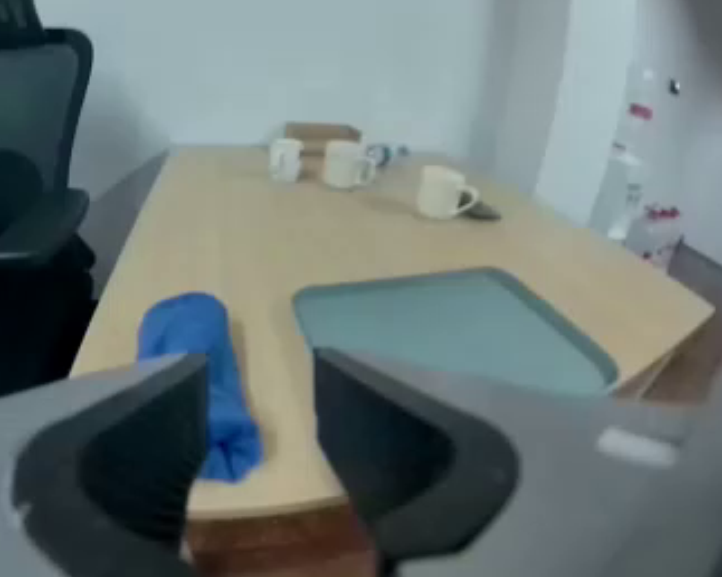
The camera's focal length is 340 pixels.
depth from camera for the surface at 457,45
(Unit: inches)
40.6 in
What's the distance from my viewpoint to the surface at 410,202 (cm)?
72.3 cm
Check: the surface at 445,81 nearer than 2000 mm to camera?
Yep
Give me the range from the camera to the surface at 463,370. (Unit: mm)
362 mm
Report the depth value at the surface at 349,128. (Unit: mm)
979 mm
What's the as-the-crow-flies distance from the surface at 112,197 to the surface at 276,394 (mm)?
979 mm
